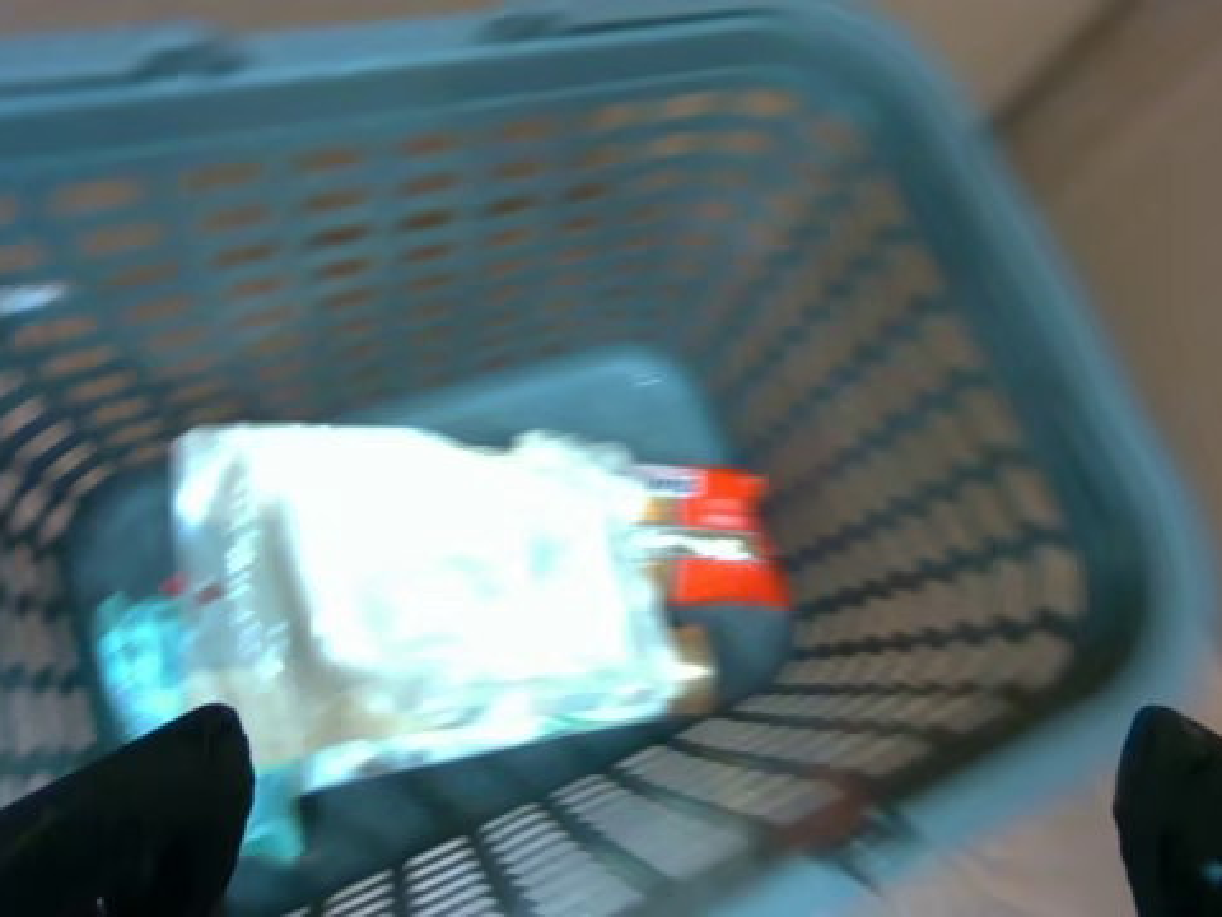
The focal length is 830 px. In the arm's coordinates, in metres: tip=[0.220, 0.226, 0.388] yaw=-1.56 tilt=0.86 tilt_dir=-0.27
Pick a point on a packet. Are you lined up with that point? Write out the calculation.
Packet: at (413, 599)
Where the gripper would land, going straight down: (442, 766)
Offset right in the picture ~ -0.025 m
Offset up in the picture ~ 0.076 m
Picture right, in the arm's axes = (cos(yaw), sin(yaw)) = (cos(-1.56), sin(-1.56)) = (0.011, -1.000)
Picture up, in the arm's axes = (-sin(yaw), cos(yaw)) = (1.000, 0.011)
Move = offset right * picture right + offset up * picture up = -0.025 * (0.011, -1.000) + 0.076 * (1.000, 0.011) = (0.076, 0.026) m
Goal = tip + move = (0.220, 0.226) + (0.076, 0.026) = (0.296, 0.252) m
Length of the move = sqrt(0.076**2 + 0.026**2) = 0.080 m
Lined up (within 0.02 m)? 0.080 >= 0.02, so no
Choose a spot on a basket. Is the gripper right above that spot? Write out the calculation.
Basket: at (1050, 510)
Where the gripper would land, going straight down: (442, 766)
Offset right in the picture ~ 0.204 m
Offset up in the picture ~ 0.095 m
Picture right, in the arm's axes = (cos(yaw), sin(yaw)) = (cos(-1.56), sin(-1.56)) = (0.011, -1.000)
Picture up, in the arm's axes = (-sin(yaw), cos(yaw)) = (1.000, 0.011)
Move = offset right * picture right + offset up * picture up = 0.204 * (0.011, -1.000) + 0.095 * (1.000, 0.011) = (0.097, -0.203) m
Goal = tip + move = (0.220, 0.226) + (0.097, -0.203) = (0.317, 0.023) m
Length of the move = sqrt(0.097**2 + (-0.203)**2) = 0.225 m
Lined up (within 0.02 m)? 0.225 >= 0.02, so no
